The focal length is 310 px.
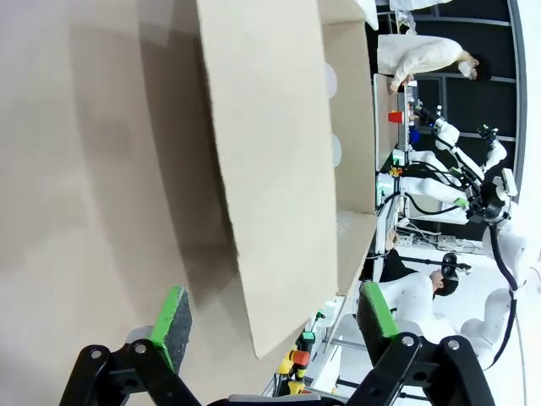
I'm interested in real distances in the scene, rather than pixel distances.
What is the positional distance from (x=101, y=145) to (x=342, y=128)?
421mm

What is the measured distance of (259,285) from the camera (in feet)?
0.80

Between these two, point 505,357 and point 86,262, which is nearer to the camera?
point 86,262

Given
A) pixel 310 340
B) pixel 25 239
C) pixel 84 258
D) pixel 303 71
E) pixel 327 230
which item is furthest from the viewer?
pixel 310 340

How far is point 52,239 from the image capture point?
156 millimetres

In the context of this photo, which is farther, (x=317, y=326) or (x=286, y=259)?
(x=317, y=326)

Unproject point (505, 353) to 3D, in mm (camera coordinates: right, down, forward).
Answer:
(2546, 1571, 2323)

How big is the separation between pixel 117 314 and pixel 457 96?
15.889 ft

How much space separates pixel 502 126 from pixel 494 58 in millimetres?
1005

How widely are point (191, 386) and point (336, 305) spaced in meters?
0.72

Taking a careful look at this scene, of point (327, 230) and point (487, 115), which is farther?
point (487, 115)

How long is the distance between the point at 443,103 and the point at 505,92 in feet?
3.35

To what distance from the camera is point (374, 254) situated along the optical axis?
82.14 inches

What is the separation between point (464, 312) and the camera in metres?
3.22

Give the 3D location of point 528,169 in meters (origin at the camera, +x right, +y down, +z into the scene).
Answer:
(3.747, -0.551, 3.279)

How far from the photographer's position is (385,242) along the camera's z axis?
221.9 centimetres

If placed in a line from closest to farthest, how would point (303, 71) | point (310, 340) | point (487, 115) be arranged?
point (303, 71)
point (310, 340)
point (487, 115)

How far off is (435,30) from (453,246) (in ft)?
11.47

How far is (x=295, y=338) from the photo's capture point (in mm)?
510

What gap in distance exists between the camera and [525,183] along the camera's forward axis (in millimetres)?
3369

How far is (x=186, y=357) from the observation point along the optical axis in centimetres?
27.0

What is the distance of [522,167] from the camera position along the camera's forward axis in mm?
3335

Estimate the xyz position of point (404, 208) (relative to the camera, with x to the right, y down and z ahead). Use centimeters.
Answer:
(135.8, 0.9, 290.1)
